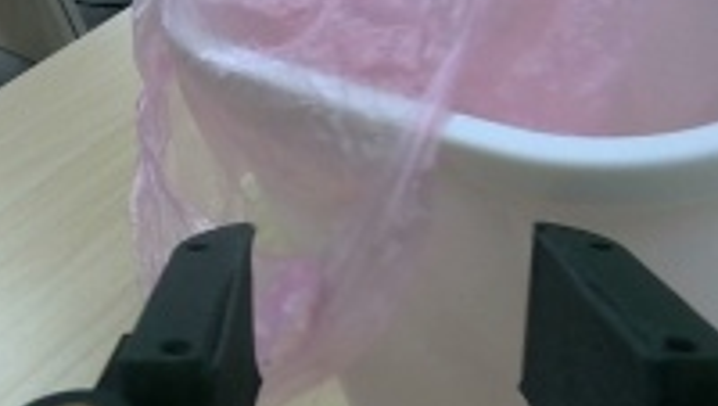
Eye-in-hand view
> Which lies at the greater depth: point column 8, row 228 or point column 421, row 131?
A: point column 8, row 228 B: point column 421, row 131
A
> Point column 619, row 386 closer than 1.6 inches to the lens?
A: Yes B: No
B
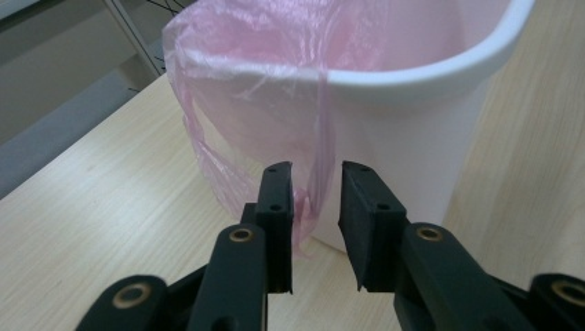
> Which lies at the greater depth: point column 493, row 239 or point column 130, row 259?
A: point column 493, row 239 B: point column 130, row 259
B
> Point column 549, row 15 closer than 6 inches to the lens?
A: No B: Yes
A
